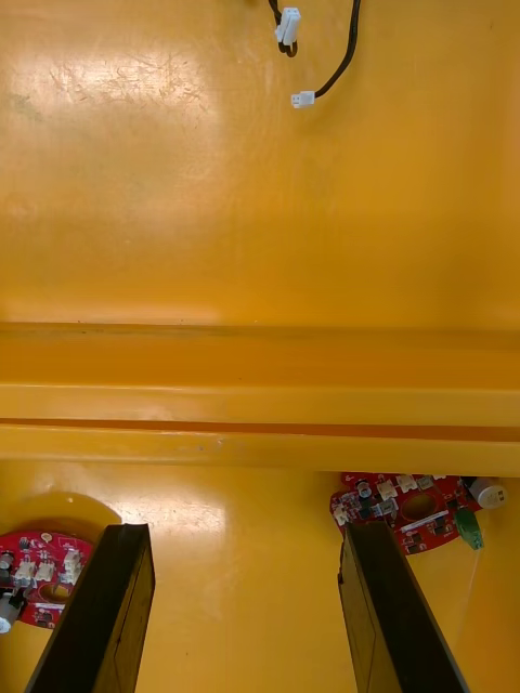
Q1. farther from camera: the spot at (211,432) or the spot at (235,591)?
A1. spot at (235,591)

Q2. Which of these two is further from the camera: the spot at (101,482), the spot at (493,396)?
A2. spot at (101,482)

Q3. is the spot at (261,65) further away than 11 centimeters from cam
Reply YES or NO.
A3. YES

